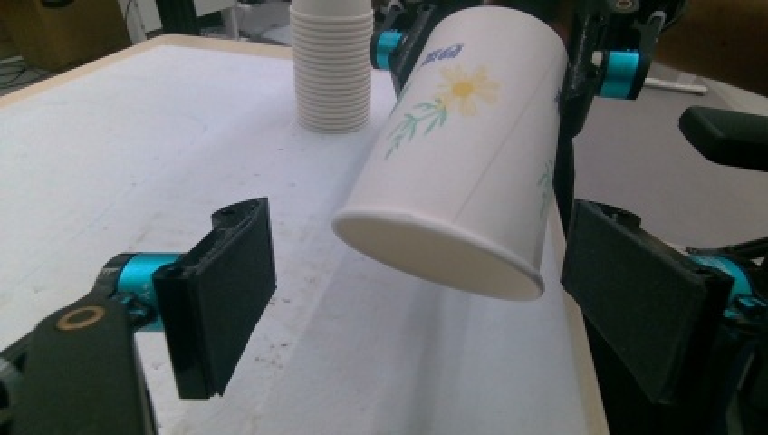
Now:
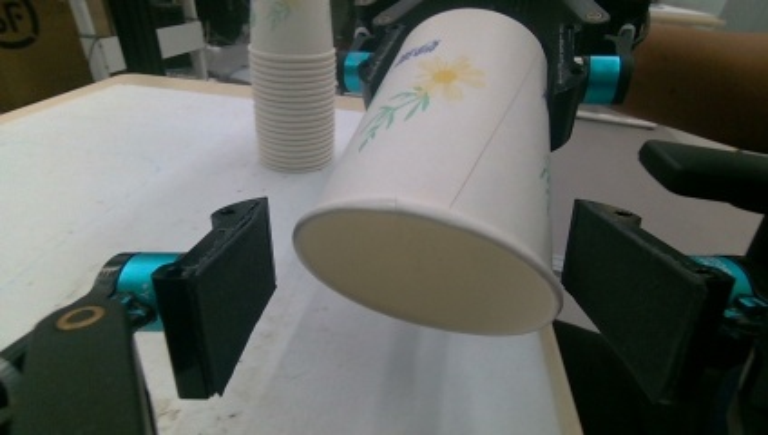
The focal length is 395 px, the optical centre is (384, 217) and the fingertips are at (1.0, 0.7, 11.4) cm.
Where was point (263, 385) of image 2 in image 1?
[308, 322]
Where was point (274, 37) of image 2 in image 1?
out of view
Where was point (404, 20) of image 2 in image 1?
[436, 1]
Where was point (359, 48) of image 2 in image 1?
[391, 25]
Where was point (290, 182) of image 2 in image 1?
[327, 142]
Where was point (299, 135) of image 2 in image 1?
[337, 96]
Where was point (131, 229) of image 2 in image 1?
[185, 182]
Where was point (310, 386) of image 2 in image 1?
[350, 325]
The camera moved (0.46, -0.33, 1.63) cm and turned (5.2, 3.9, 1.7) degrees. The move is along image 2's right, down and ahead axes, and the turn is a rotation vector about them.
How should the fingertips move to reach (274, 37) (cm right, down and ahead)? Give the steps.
Same point in image 1: out of view, so can't triangulate
Depth by eye ≈ 29.9 cm
Right of the camera ≈ -8.4 cm
Down from the camera ≈ -13.8 cm
Offset = (right, down, depth) − fingertips = (-8.4, -13.8, 29.9) − (1.0, 0.7, 11.4) = (-9.4, -14.5, 18.5) cm
Would closing now pinch that exact spot? no
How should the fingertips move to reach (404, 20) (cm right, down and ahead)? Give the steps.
Same point in image 1: (436, 1)
Lens distortion: too large to triangulate
Depth by eye ≈ 14.9 cm
Right of the camera = (x − centre x) × depth / focal length = (404 − 384) × 14.9 / 395 = 0.8 cm
Down from the camera = (y − centre y) × depth / focal length = (20 − 217) × 14.9 / 395 = -7.4 cm
Offset = (right, down, depth) − fingertips = (0.8, -7.4, 14.9) − (1.0, 0.7, 11.4) = (-0.2, -8.1, 3.5) cm
Would closing now pinch that exact spot? no
